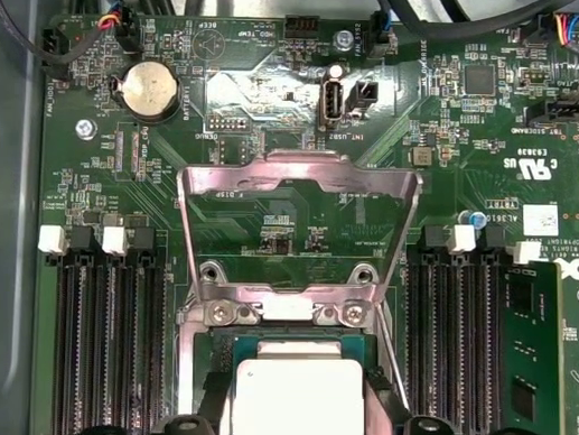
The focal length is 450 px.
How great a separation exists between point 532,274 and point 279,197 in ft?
0.285

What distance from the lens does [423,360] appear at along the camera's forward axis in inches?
6.33

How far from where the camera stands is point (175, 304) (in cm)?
15.7

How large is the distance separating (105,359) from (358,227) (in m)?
0.102

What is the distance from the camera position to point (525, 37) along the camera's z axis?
0.170 metres

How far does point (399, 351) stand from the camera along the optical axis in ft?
0.529

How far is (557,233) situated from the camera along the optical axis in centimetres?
16.9

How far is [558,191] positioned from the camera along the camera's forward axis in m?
0.170

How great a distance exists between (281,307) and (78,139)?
3.75 inches

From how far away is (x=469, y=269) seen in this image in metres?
0.160

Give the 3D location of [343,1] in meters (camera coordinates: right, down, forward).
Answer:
(0.022, -0.089, 0.181)

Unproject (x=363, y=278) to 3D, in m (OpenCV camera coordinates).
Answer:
(0.027, 0.022, 0.163)

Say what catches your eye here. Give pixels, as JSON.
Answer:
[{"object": "cpu cover", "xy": [295, 174]}]

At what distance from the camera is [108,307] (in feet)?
0.506

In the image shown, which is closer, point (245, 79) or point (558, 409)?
point (558, 409)

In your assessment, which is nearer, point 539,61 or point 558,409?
point 558,409

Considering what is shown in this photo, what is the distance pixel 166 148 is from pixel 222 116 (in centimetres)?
2.4
